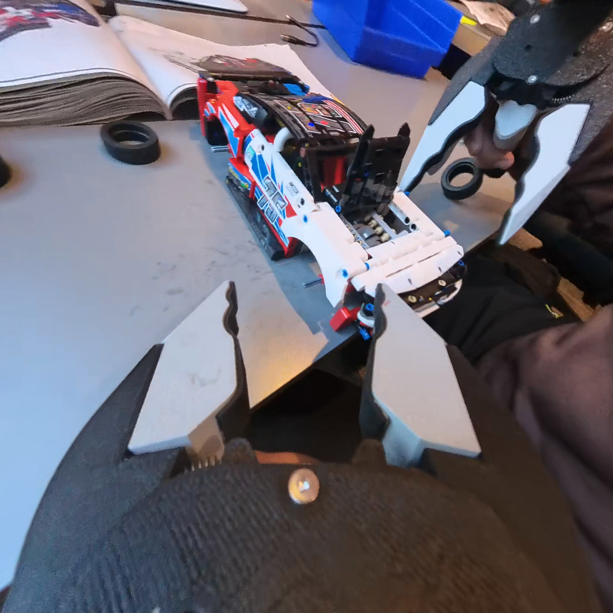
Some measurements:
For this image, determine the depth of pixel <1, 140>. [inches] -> That's 7.8 inches.
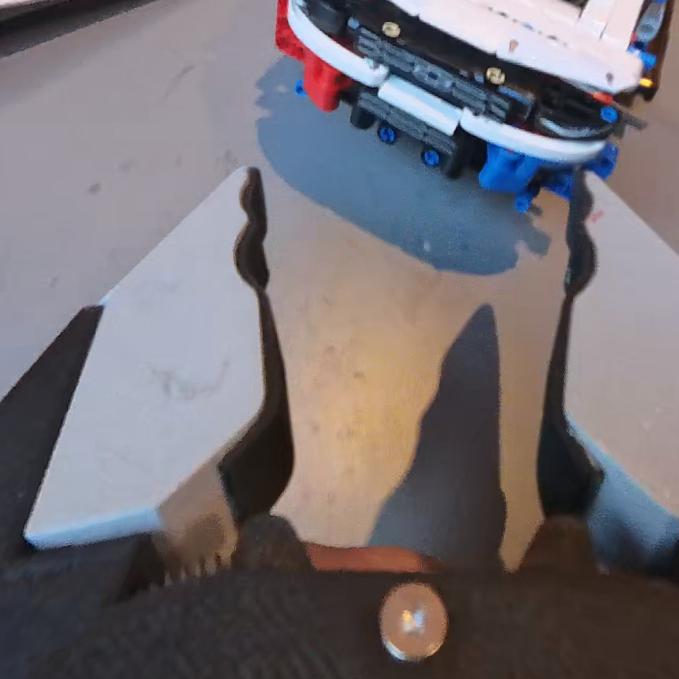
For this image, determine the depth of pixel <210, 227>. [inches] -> That's 4.3 inches.
